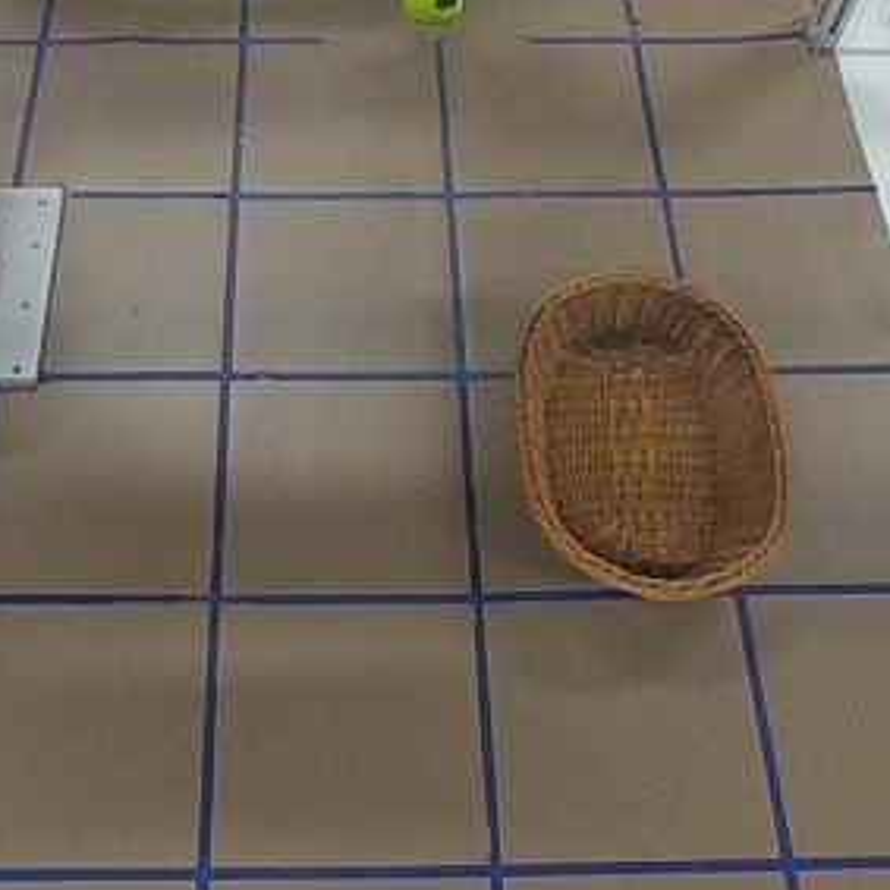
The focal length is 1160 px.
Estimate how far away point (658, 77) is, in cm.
139.1
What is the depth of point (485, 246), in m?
1.263
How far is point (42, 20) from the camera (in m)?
1.440
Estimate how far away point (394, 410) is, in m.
1.160
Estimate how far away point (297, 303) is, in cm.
123.0
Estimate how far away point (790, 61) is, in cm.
139.2
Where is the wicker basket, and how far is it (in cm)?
(652, 416), 113.6 cm
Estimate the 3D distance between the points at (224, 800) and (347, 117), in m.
0.785
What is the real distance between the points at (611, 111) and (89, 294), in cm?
63.8
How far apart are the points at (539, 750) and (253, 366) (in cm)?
46.9
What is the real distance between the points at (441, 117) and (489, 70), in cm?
10.0
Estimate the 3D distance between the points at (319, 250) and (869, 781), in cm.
73.7
